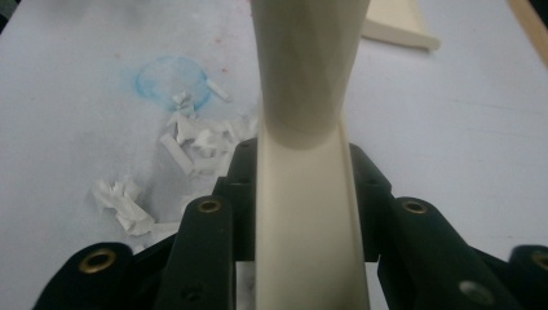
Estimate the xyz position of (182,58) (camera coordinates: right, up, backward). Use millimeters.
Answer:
(-64, 68, -197)

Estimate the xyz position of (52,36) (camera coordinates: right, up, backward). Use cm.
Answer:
(-14.3, 7.6, -18.0)

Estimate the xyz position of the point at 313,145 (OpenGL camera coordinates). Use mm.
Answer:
(13, 3, -91)

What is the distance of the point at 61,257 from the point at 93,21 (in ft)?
0.51

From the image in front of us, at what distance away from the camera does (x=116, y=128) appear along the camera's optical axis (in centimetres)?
16.3

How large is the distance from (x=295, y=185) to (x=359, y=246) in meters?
0.02

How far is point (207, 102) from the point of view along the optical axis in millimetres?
185

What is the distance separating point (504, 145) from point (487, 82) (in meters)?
0.07

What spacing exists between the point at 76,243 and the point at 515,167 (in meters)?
0.31

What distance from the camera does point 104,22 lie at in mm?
195

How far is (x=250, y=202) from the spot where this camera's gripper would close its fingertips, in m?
0.04

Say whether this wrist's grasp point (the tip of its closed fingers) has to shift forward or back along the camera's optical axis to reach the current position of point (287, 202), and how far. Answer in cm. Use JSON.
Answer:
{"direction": "back", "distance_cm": 3.4}

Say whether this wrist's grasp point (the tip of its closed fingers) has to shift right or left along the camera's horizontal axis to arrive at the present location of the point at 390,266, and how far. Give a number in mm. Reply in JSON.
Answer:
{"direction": "right", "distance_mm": 20}

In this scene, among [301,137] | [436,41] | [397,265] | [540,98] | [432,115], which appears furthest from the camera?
[540,98]

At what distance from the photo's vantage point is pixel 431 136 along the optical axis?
0.728 ft

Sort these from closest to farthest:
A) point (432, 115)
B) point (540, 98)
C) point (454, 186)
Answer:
1. point (454, 186)
2. point (432, 115)
3. point (540, 98)

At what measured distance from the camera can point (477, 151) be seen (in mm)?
228

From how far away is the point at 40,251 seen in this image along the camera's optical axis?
0.13 m

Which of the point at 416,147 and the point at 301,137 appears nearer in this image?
the point at 301,137

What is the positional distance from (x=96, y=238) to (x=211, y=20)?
17.4 cm

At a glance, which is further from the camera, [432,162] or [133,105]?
[432,162]

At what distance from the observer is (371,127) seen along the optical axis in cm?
21.1

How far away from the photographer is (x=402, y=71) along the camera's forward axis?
0.25m

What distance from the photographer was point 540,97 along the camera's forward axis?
286 millimetres

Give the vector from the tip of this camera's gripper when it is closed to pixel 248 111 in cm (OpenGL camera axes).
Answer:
(-2.5, 3.6, -7.7)

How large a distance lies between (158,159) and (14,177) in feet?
0.22

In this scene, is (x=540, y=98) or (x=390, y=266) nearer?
(x=390, y=266)
